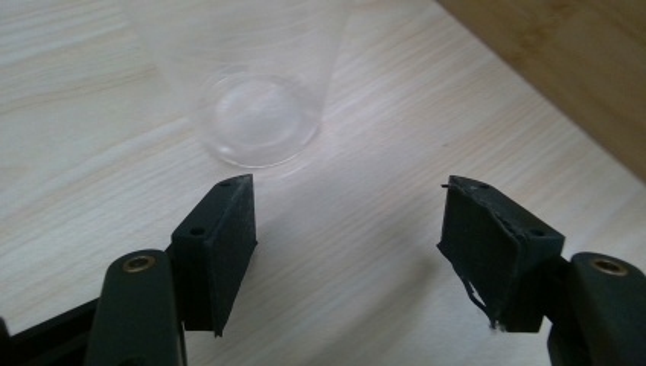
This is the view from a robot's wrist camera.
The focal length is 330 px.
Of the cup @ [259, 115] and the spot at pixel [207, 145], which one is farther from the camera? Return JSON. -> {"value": "spot at pixel [207, 145]"}
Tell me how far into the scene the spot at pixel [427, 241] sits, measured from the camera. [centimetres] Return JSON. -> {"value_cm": 11.3}
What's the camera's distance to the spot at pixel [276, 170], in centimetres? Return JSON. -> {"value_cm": 12.2}
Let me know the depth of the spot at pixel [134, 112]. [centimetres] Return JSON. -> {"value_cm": 12.8}
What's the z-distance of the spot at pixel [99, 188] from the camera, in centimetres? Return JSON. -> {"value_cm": 11.3}
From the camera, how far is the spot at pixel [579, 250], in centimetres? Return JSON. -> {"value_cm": 11.6}
